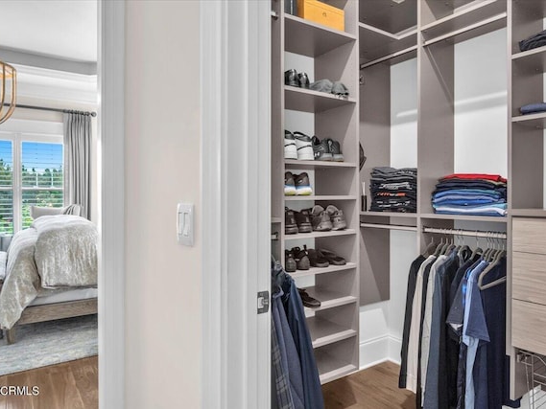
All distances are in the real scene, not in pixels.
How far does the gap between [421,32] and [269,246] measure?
1.90 meters

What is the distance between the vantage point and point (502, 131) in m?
2.26

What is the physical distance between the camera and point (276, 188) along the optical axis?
79.9 inches

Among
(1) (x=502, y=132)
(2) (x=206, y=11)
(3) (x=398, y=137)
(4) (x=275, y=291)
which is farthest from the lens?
(3) (x=398, y=137)

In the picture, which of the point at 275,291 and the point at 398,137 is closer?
the point at 275,291

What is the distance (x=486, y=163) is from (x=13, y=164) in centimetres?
605

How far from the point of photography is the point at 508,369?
6.21ft

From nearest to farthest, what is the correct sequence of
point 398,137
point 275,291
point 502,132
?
point 275,291, point 502,132, point 398,137

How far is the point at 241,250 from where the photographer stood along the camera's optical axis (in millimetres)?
879

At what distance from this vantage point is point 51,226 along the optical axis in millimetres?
3268

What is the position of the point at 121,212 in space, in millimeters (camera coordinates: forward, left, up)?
(1458, 555, -28)

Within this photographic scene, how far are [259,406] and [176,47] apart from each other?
0.93 m

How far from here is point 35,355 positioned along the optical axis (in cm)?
287

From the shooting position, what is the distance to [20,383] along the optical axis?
2.47 meters

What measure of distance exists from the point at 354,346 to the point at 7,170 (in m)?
5.63

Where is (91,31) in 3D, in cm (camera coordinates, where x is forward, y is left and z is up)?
(414, 189, 181)

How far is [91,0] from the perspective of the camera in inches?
137

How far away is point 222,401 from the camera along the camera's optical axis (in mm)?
872

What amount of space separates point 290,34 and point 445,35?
834mm

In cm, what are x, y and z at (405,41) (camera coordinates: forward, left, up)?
(256, -83, 102)

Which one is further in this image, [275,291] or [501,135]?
[501,135]

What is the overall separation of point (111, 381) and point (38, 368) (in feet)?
5.39
